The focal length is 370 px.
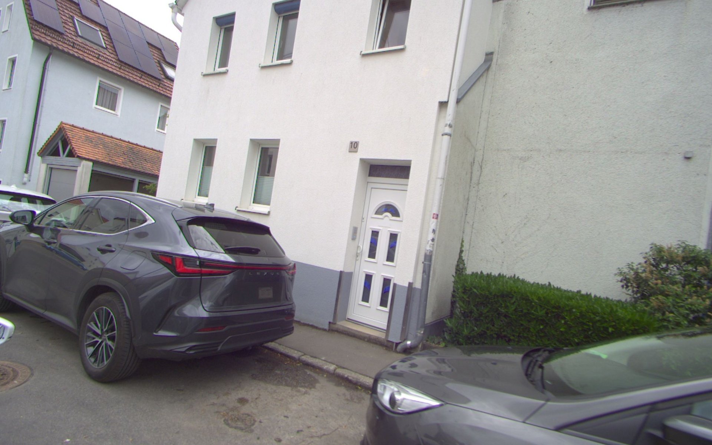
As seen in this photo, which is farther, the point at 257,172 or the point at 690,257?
the point at 257,172

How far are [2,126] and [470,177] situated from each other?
70.0 ft

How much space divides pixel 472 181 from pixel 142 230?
4.61 m

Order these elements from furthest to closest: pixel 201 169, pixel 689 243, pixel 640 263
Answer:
pixel 201 169
pixel 640 263
pixel 689 243

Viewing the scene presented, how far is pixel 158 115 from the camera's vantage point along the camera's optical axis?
20.0 metres

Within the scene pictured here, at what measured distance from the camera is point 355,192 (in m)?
5.46

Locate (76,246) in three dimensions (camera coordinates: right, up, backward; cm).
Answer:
(-274, -13, -358)

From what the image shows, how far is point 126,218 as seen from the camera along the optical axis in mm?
3540

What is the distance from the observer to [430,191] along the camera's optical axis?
16.3 feet

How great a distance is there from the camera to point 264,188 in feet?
22.7

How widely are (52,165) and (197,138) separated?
10.2 m

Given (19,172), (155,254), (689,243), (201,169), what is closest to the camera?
(155,254)

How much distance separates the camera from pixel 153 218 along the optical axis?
11.1ft

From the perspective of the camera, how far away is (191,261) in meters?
3.00

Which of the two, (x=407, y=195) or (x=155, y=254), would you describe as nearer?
(x=155, y=254)

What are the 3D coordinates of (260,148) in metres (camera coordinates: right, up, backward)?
(-1.83, 1.51, -6.86)

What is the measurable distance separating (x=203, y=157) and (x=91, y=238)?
14.4 ft

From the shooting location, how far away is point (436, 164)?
4.95 meters

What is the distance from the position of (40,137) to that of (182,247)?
715 inches

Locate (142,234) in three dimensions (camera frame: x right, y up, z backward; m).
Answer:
(-1.95, -0.02, -3.32)

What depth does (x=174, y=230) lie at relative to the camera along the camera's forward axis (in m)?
3.19

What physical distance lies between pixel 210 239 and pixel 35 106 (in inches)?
722

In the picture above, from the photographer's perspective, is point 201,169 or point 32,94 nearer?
point 201,169
